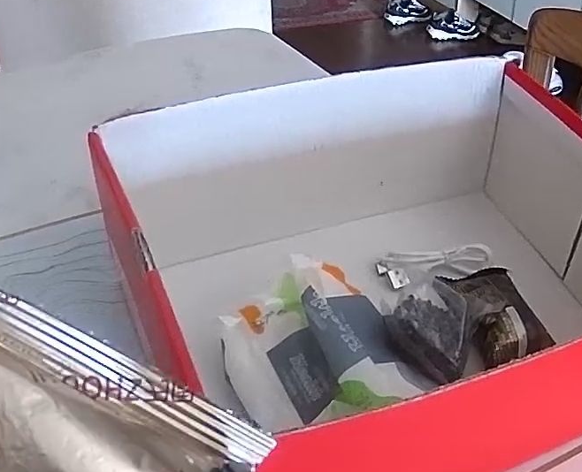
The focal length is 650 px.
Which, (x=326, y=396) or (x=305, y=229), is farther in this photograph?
(x=305, y=229)

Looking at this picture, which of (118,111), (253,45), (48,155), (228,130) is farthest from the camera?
(253,45)

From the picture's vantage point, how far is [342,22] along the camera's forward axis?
268.3cm

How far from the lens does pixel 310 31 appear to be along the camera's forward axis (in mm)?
2594

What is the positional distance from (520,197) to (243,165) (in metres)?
0.197

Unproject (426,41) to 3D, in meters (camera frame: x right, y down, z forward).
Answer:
(0.581, -0.787, 2.584)

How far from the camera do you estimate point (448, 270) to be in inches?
16.19

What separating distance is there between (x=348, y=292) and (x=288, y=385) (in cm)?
6.0

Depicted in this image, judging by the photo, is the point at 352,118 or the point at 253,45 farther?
the point at 253,45

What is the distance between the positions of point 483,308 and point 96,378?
26.6 centimetres

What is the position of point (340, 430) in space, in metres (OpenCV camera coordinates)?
(0.017, 0.061, 0.203)

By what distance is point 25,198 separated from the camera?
1.522 ft

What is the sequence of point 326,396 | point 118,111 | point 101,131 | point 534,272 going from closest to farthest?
point 326,396, point 101,131, point 534,272, point 118,111

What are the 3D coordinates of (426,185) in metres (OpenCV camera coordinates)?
(0.096, -0.036, 0.455)

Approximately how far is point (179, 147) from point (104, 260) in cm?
10.3

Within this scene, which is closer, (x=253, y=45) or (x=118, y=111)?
(x=118, y=111)

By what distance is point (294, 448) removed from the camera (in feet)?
0.660

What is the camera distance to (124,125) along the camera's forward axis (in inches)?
13.26

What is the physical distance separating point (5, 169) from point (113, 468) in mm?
436

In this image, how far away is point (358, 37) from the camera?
100.90 inches

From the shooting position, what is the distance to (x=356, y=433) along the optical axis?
0.682 feet

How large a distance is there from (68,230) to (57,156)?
3.90 inches

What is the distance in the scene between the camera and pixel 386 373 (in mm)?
299
